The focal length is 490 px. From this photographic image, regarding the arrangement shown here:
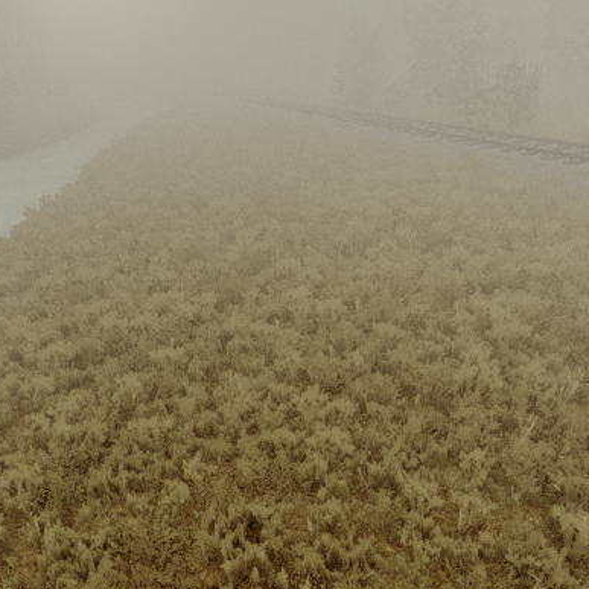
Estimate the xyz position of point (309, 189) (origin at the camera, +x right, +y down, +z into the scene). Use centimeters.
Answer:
(42, -378, 1882)

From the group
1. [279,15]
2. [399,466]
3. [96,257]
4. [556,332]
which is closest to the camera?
[399,466]

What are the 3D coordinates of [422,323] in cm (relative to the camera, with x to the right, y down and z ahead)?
(246, 63, 1012)

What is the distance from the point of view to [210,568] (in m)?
5.23

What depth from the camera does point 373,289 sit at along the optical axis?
1089 cm

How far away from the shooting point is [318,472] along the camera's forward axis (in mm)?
6294

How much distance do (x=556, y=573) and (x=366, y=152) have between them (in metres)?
21.3

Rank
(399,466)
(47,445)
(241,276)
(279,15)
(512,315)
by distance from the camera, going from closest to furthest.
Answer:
(399,466)
(47,445)
(512,315)
(241,276)
(279,15)

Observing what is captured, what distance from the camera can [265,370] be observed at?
27.6 ft

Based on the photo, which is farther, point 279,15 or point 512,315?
point 279,15

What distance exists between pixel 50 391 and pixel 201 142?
24113 millimetres

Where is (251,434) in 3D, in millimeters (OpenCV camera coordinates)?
(-675, 2176, 7322)

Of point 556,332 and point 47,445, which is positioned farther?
point 556,332

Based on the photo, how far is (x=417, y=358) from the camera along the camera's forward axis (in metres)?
8.64

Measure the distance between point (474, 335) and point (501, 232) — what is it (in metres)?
5.90

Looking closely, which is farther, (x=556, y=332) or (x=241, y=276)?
(x=241, y=276)

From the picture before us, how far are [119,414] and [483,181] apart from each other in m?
16.0

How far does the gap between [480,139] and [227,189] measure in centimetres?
1099
